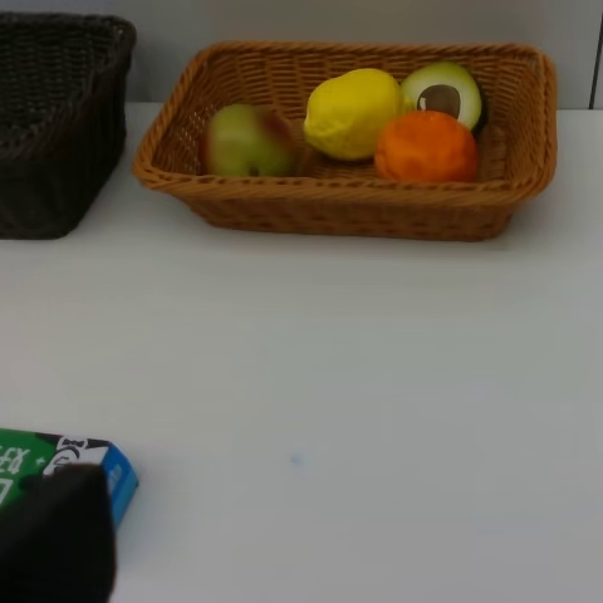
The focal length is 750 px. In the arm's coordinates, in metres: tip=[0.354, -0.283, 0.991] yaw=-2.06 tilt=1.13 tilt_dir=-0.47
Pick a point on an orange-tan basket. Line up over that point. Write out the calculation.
Orange-tan basket: pixel (348, 209)
Going straight down, the gripper lands: below the image
Error right in the image ≈ -0.042 m
Error up in the image ≈ 0.347 m
Image right, in the arm's axes = (cos(yaw), sin(yaw)) = (cos(-2.06), sin(-2.06)) = (-0.470, -0.883)
Image up, in the arm's axes = (-sin(yaw), cos(yaw)) = (0.883, -0.470)
Move = error right · image right + error up · image up = -0.042 · (-0.470, -0.883) + 0.347 · (0.883, -0.470) = (0.326, -0.126) m
Goal = tip + move = (0.354, -0.283) + (0.326, -0.126) = (0.680, -0.409) m
Distance to move = √(0.326² + (-0.126)²) = 0.350 m
Lined up already (within 0.02 m)? 0.350 ≥ 0.02, so no
